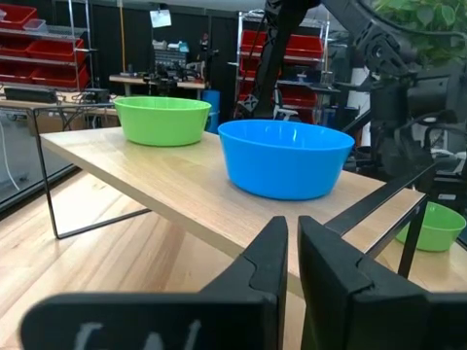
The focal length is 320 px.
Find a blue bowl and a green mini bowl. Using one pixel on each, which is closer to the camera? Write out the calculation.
Blue bowl: at (285, 156), depth ≈ 22.8 cm
Green mini bowl: at (161, 121), depth ≈ 36.2 cm
Compare the depths: 22.8 < 36.2
Closer: blue bowl
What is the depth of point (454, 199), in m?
0.818
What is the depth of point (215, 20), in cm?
361.1
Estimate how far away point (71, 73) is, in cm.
356.4
